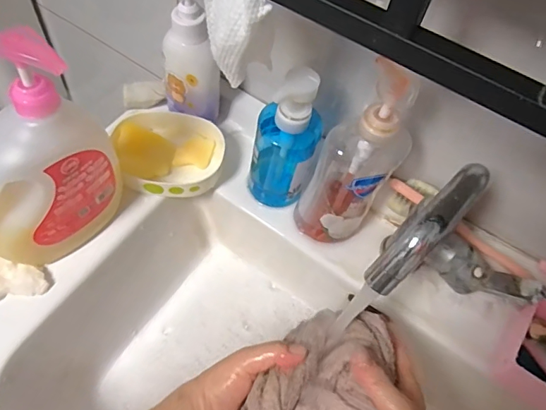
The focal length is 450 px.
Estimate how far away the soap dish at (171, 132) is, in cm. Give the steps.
Edges: (109, 135), (223, 135)
Real size ≈ 14.3 cm
Size in pixels = 223 - 109 = 114 px
Depth = focal length · real size / size in pixels = 450 · 14.3 / 114 = 56.4 cm
